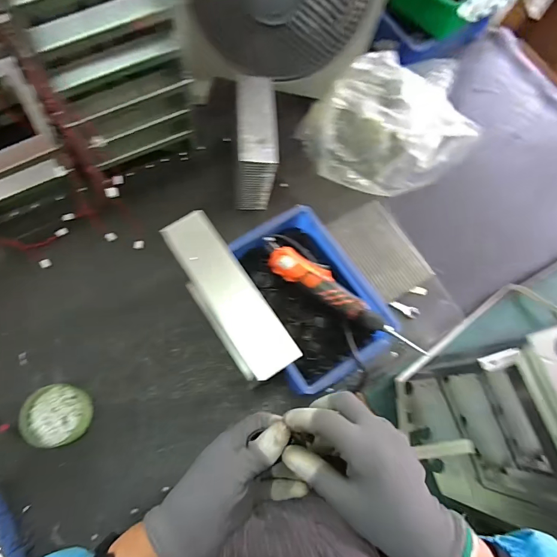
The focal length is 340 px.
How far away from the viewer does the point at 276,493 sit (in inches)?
11.95

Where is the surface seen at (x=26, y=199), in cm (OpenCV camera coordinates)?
(-52.6, -16.2, 67.9)

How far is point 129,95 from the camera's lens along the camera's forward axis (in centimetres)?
61.0

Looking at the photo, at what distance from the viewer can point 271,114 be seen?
25.41 inches

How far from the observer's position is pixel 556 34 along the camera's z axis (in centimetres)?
149.2

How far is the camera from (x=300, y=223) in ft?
2.190

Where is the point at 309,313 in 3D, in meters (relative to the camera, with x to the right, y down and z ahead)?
(0.055, 0.071, 0.662)

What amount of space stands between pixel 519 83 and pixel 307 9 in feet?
2.108

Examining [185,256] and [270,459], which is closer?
[270,459]

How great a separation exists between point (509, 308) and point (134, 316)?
0.721 metres

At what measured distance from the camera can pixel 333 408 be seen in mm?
293

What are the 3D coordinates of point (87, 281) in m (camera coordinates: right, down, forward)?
(-0.356, 0.008, 0.603)

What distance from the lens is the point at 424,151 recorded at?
0.777m

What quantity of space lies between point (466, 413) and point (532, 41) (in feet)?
5.178

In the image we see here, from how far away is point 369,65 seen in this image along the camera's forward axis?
0.713m

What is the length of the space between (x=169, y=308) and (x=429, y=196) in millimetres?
663

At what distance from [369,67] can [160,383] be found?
70.6cm

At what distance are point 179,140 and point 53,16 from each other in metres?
0.283

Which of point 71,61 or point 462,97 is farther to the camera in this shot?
point 462,97

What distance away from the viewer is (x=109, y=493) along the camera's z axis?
505 mm

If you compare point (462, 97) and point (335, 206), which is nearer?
point (335, 206)

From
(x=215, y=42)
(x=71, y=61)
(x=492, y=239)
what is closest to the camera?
(x=71, y=61)

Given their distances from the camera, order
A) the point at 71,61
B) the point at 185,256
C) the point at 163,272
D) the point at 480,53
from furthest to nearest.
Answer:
the point at 480,53 → the point at 163,272 → the point at 71,61 → the point at 185,256
